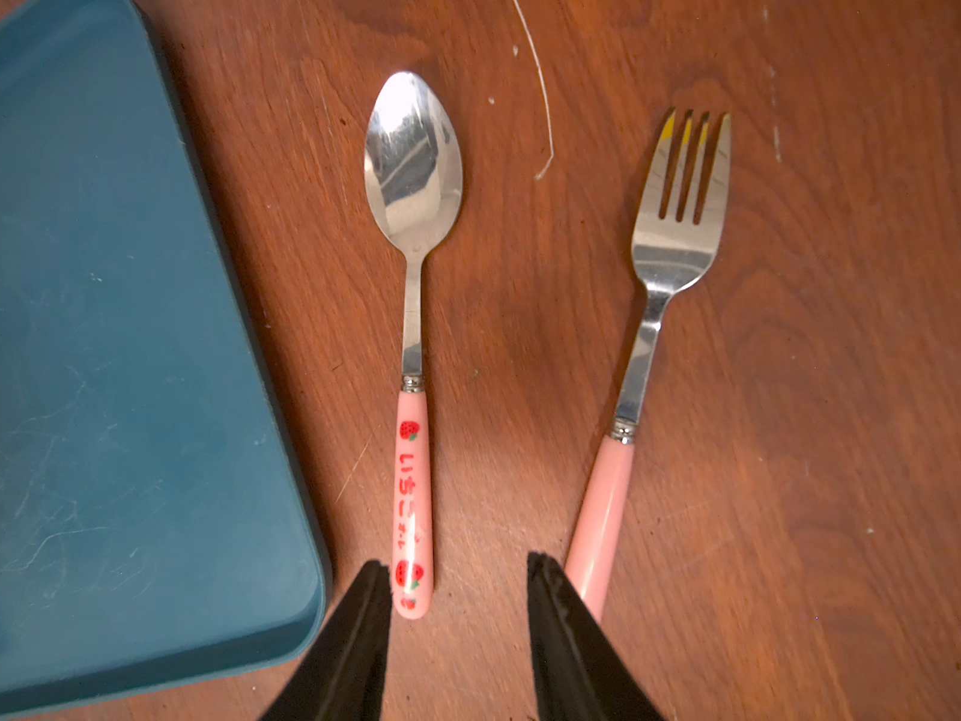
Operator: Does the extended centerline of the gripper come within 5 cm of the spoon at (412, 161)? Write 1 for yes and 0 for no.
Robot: 0
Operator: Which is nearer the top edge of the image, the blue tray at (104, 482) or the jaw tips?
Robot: The blue tray at (104, 482) is nearer the top of the image than the jaw tips.
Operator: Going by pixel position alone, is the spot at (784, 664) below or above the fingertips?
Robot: In the shot, the spot at (784, 664) is below the fingertips.
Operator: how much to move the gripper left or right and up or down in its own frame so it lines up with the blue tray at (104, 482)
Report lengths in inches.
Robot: Shift 6.3 in to the left and 1.6 in down.
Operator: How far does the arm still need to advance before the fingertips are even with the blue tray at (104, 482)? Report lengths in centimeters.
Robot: Roughly 7.3 cm ahead of the tips.
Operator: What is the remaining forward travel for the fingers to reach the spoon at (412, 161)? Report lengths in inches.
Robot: That'd be 3.2 in.
